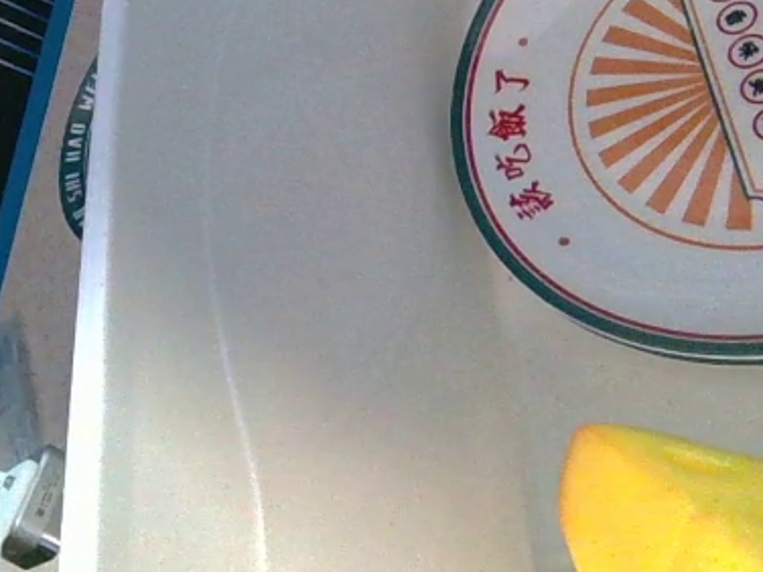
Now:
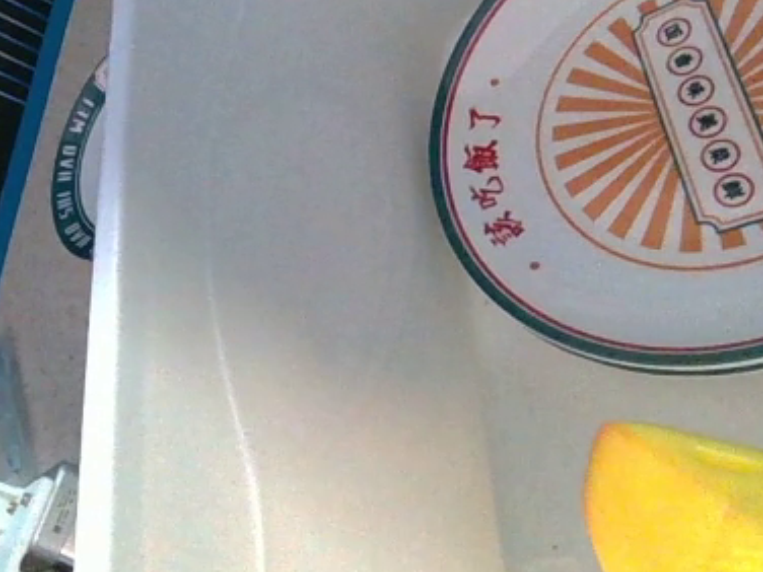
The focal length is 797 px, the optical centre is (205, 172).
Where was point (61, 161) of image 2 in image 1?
[70, 140]
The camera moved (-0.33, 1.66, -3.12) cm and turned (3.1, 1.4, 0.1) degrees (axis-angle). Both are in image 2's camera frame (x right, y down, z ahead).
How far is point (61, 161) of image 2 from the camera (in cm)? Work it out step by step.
Same point in image 1: (70, 140)
Lens distortion: small
Without the rotation = (70, 140) rotated by (-3.1, -1.4, -0.1) degrees = (50, 183)
Disparity in y = 183 - 161 = 22 px
Pixels from centre = 183 - 172 = 11 px
Depth = (focal length * move down - pixels from centre * move ahead) / disparity = (797 * 1.66 - 11 * (-3.12)) / 22 = (1323.02 - (-34.32)) / 22 = 1357.34 / 22 = 61.7 cm
